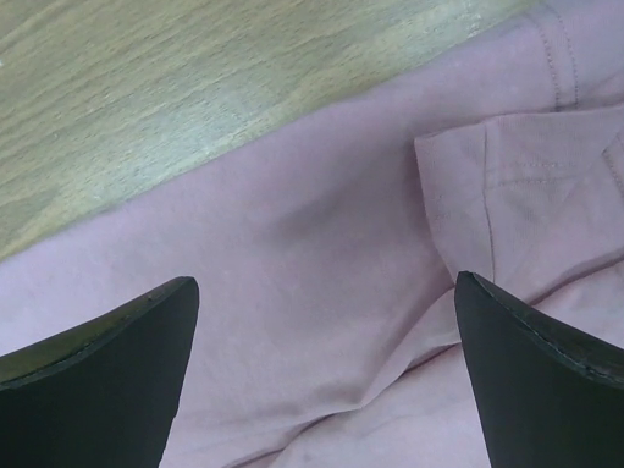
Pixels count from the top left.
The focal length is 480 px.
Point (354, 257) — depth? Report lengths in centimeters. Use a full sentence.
From the lens, point (354, 257) is about 19.6 centimeters away.
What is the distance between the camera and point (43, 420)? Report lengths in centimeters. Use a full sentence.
Seen from the camera, point (43, 420) lies at a depth of 7.7 centimeters.
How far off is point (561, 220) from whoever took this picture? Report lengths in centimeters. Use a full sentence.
Along the camera's viewing axis, point (561, 220) is 17.9 centimeters out.
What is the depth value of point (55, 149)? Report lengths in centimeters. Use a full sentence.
Point (55, 149) lies at roughly 20.2 centimeters from the camera.
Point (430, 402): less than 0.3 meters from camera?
Yes.
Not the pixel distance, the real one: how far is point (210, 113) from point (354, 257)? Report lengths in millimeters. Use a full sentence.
The distance separating point (210, 113) and point (354, 257) is roughly 80 millimeters.
